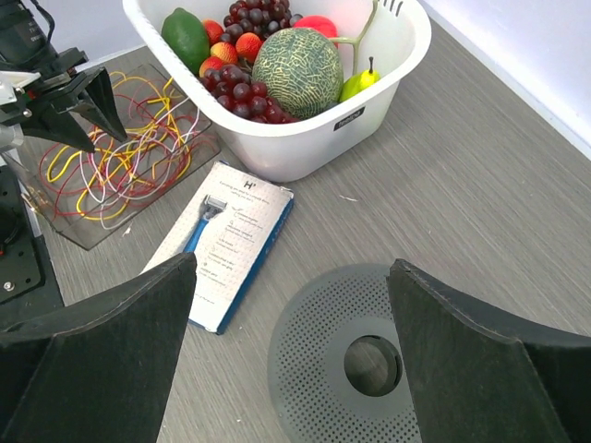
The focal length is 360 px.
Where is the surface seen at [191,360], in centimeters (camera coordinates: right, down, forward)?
(-11.8, 15.6, 40.3)

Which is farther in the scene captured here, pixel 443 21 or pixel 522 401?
pixel 443 21

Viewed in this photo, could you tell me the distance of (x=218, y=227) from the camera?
17.09 inches

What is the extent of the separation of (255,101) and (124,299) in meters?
0.35

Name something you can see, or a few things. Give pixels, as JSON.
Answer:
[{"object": "spool", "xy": [351, 369]}]

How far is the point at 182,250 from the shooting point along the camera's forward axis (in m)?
0.42

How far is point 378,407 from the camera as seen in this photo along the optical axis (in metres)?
0.32

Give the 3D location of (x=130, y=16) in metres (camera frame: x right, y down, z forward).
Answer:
(-0.197, -0.243, 0.423)

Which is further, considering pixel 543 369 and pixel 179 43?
pixel 179 43

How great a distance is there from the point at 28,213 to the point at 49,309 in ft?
0.48

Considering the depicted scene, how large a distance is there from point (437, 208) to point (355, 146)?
5.62 inches

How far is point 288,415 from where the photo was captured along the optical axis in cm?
31.9

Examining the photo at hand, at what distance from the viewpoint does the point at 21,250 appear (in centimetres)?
45.5

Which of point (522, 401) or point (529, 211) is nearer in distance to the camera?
point (522, 401)

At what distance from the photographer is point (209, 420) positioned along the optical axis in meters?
0.38

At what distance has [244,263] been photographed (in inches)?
16.32

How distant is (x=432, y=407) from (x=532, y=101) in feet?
1.99

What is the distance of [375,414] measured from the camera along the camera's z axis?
31.9cm
